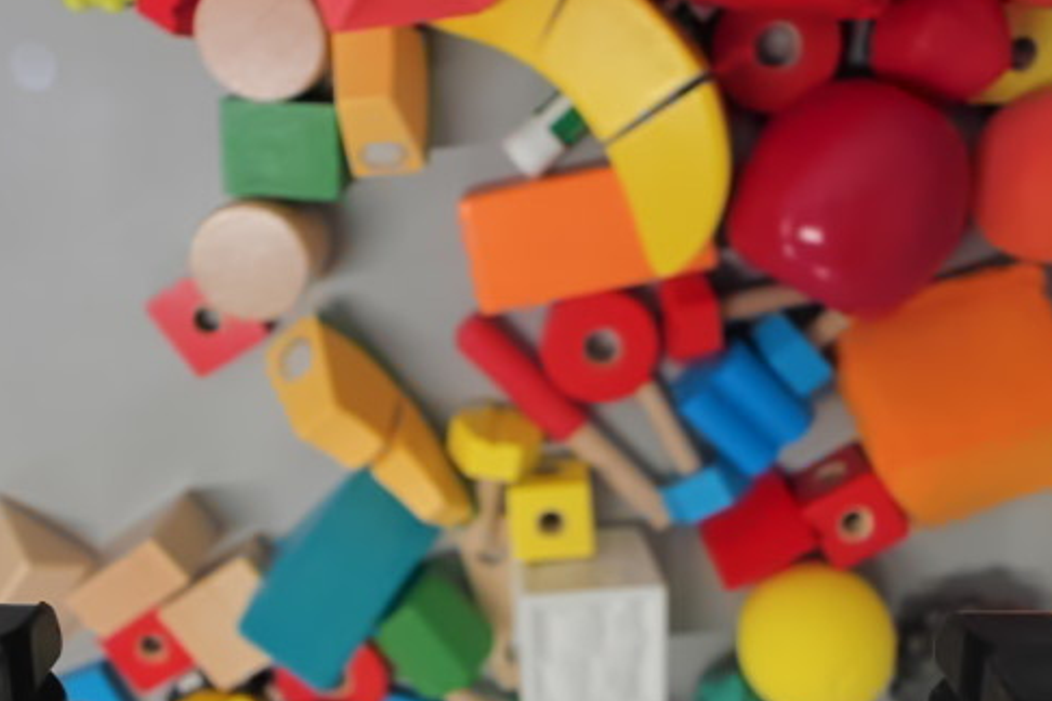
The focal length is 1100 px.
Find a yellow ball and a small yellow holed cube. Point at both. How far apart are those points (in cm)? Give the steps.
Yellow ball: pixel (817, 643), depth ≈ 42.1 cm
Small yellow holed cube: pixel (553, 518), depth ≈ 44.5 cm
Gap across the image ≈ 10.9 cm
Depth gap = 44.5 − 42.1 = 2.4 cm
Straight-line distance = √(gap across the image² + depth gap²) = √(10.9² + 2.4²) = 11.2 cm
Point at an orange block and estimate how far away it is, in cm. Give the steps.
Pixel: (553, 239)
Opposite edges: (543, 179), (568, 297)
Apparent size = √((568 − 543)² + (297 − 179)²) = 121 px
Physical size ≈ 4.5 cm
Distance from the camera = focal length × physical size ÷ apparent size = 1100 × 4.5 ÷ 121 = 40.9 cm
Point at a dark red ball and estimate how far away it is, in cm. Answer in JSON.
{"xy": [849, 195], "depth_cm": 35.8}
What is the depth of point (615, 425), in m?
0.45
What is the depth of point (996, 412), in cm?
40.4
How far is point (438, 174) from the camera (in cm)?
42.0
